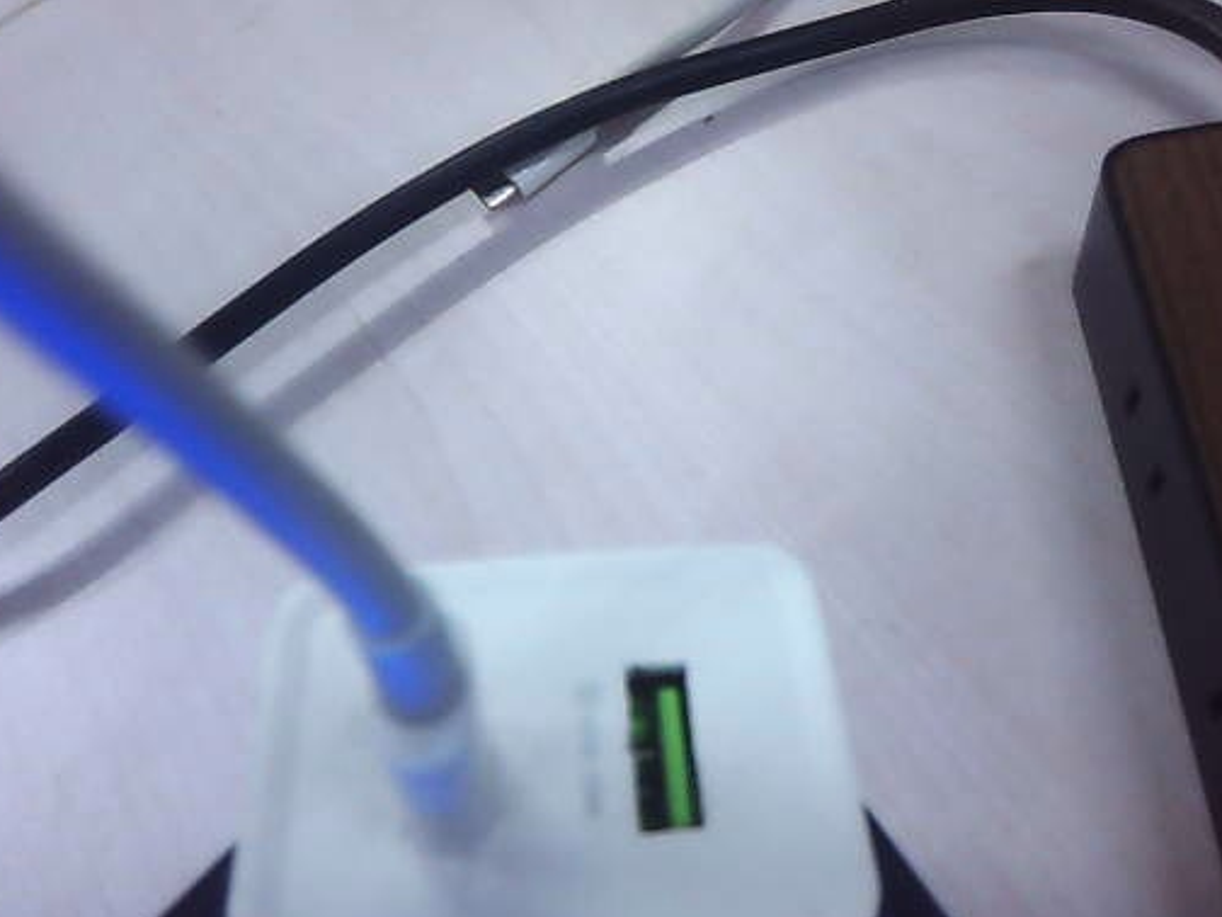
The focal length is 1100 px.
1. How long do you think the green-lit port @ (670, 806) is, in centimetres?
1.1 centimetres
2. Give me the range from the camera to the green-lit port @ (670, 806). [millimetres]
78 millimetres
